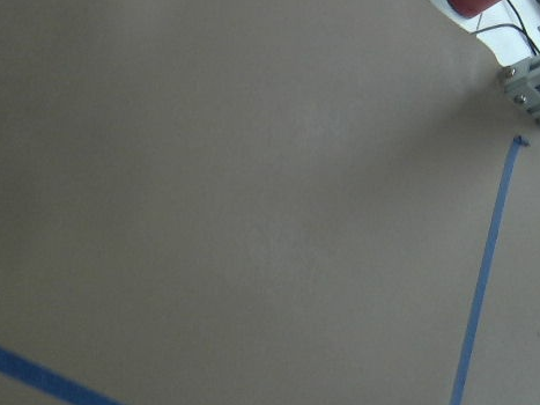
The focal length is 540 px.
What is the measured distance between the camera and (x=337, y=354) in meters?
0.334

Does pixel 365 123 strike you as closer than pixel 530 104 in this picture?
Yes

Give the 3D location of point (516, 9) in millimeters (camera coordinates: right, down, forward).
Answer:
(330, -258, 731)

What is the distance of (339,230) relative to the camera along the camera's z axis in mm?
357

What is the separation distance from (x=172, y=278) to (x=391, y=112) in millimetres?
216

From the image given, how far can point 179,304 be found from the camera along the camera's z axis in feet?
0.949

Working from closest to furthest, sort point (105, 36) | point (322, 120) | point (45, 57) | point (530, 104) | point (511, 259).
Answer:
point (45, 57), point (105, 36), point (322, 120), point (511, 259), point (530, 104)

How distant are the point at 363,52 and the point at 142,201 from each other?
214mm

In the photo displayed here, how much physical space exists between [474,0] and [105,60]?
506mm

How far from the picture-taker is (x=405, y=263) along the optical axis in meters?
0.381

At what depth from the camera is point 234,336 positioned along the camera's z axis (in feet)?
0.989

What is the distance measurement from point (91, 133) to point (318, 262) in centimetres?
15.7

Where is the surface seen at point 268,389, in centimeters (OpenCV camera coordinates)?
(-0.1, 10.6, 30.5)

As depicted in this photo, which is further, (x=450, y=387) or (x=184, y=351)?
(x=450, y=387)

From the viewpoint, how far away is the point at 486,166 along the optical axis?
453 mm

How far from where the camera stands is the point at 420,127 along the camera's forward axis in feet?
1.383

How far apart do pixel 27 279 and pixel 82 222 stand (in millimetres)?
38

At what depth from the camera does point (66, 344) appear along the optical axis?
10.07 inches

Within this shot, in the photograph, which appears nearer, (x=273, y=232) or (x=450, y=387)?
(x=273, y=232)

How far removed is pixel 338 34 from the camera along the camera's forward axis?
400mm

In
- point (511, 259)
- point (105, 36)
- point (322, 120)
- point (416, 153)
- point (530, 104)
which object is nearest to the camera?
point (105, 36)

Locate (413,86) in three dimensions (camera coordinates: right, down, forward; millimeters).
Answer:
(113, -92, 429)

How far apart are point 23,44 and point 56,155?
0.202 ft
